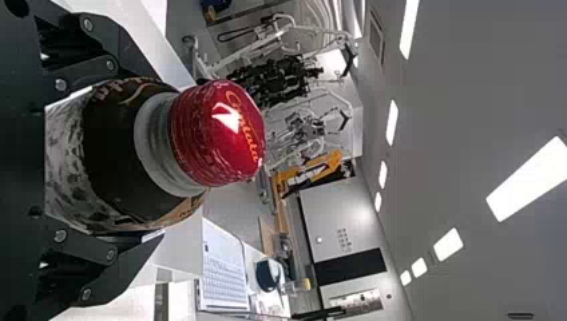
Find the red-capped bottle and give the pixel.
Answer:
(151, 147)

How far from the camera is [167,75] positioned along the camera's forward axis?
49.7 centimetres
